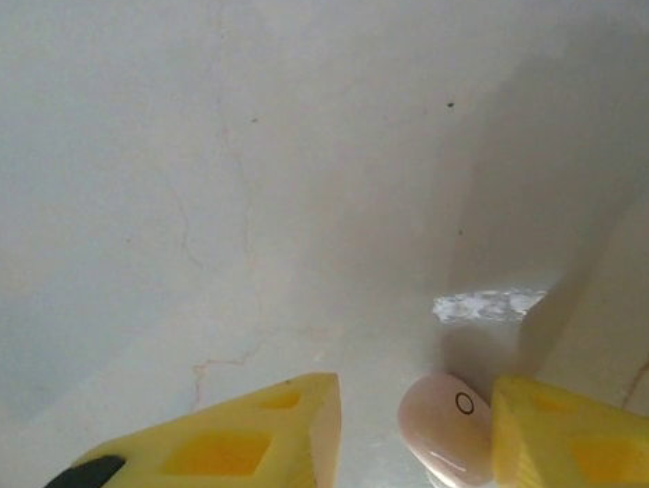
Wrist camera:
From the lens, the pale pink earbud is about 3.8 inches away.
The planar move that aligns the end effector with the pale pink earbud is 0.2 inches right and 0.2 inches down.
